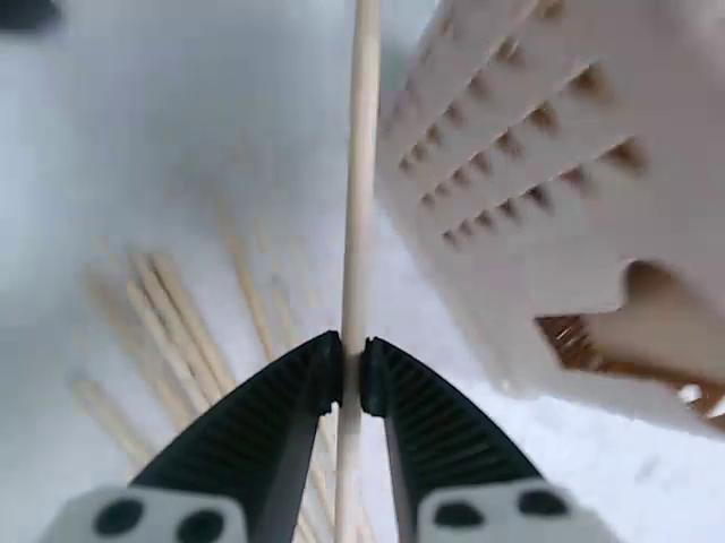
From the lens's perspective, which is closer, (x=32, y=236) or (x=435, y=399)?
(x=435, y=399)

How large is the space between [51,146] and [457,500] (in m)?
0.192

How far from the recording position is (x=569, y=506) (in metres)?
0.076

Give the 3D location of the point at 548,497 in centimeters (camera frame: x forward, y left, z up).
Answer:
(7.8, -2.7, -3.4)

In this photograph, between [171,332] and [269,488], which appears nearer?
[269,488]

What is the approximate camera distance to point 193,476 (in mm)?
85

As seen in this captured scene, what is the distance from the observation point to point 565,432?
0.765 feet

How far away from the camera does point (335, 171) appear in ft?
0.698

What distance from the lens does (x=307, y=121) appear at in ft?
0.688

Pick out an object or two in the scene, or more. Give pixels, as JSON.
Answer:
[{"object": "single chopstick", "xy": [360, 170]}]

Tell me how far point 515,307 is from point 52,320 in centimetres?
17.0

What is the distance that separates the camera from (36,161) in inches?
7.45

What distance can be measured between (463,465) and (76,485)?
0.555 ft

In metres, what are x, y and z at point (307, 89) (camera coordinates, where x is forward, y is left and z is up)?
(0.209, 0.026, 0.075)

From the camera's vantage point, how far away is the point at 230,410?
0.335 ft

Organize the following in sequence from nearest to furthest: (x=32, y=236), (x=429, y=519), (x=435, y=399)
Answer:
(x=429, y=519) → (x=435, y=399) → (x=32, y=236)

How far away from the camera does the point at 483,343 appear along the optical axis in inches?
8.81

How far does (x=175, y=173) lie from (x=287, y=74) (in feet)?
0.197
